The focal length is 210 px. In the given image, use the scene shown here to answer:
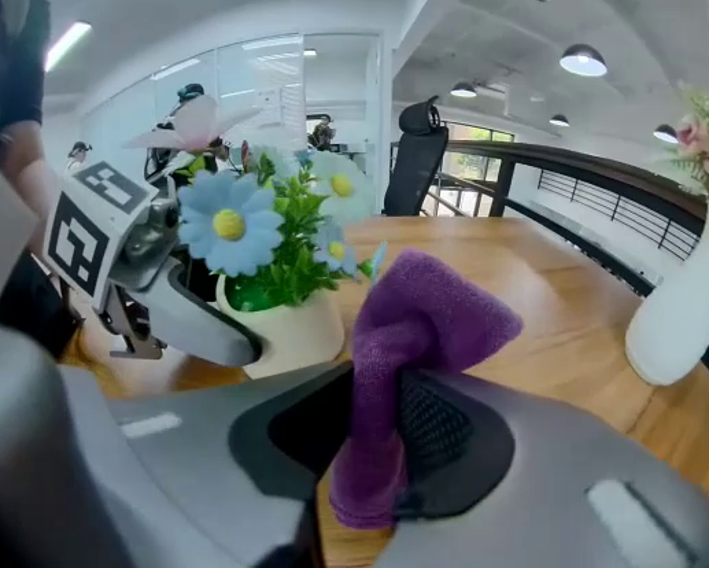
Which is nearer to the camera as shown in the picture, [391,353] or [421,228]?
[391,353]

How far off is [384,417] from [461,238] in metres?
0.39

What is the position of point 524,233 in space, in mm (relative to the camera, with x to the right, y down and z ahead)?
(421, -116, 403)

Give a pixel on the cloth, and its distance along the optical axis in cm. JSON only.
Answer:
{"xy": [416, 325], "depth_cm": 10.2}

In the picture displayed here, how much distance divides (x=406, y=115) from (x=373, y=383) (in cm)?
119.3

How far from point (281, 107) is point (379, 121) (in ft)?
4.02

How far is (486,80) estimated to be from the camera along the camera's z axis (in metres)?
2.79

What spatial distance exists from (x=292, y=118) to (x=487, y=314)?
2918mm

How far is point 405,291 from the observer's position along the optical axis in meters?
0.10

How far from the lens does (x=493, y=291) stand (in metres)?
0.25

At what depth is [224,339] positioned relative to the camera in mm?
117

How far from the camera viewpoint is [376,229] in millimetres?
429

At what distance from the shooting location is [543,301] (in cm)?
22.2

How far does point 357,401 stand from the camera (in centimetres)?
9.8

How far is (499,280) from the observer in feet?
0.88

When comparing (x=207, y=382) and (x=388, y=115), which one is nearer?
(x=207, y=382)

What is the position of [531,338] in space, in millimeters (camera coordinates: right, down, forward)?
(195, 67, 182)
